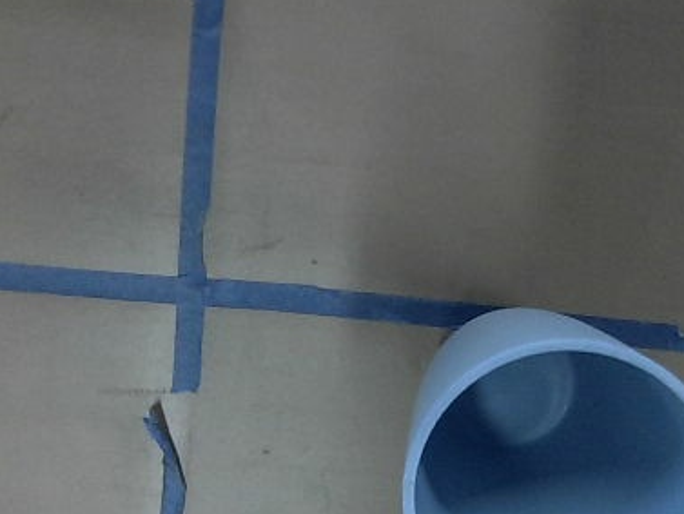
What's the z-distance of point [276, 191] from the camera (millimetres)? Use a full sentence. Point [276, 191] has a depth from the camera of 302 millimeters.
How distant is point [209, 369] from point [530, 84] (millimetres)? Use a full sentence. The distance of point [530, 84] from point [209, 369] is about 153 millimeters.
the depth at point [530, 84] (millimetres)? Use a full sentence. The image puts point [530, 84] at a depth of 293 millimeters.
Quick one: depth of point [498, 240] (millimetres)? Use a full sentence. Measured from the camera, point [498, 240] is 299 millimeters away.
Say the depth of point [209, 369]. I need it in millimetres. Use a full sentence. Point [209, 369] appears at a camera distance of 310 millimeters.
